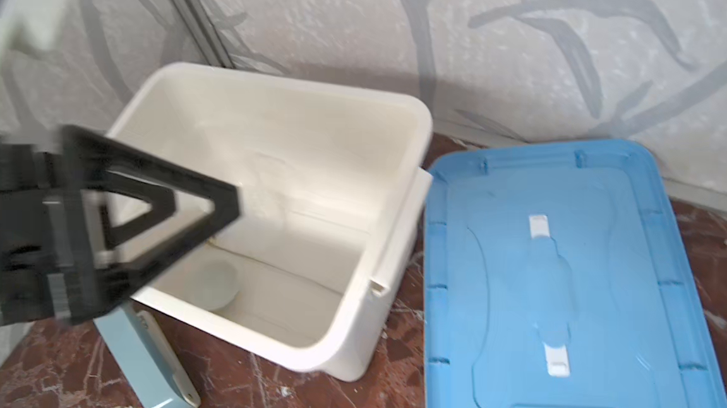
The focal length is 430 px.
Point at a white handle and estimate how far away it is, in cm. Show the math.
Position in the image: (393, 256)
Edges: (379, 294), (427, 172)
Size in pixels = √((427 - 379)² + (294 - 172)²) = 131 px
True size ≈ 9.9 cm
Depth = focal length · true size / size in pixels = 430 · 9.9 / 131 = 32.5 cm
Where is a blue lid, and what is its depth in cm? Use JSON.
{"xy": [574, 380], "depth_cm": 39.5}
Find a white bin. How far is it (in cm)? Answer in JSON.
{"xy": [317, 149], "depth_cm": 46.7}
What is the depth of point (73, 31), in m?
0.568
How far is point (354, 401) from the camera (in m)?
0.439
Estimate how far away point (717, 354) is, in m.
0.384
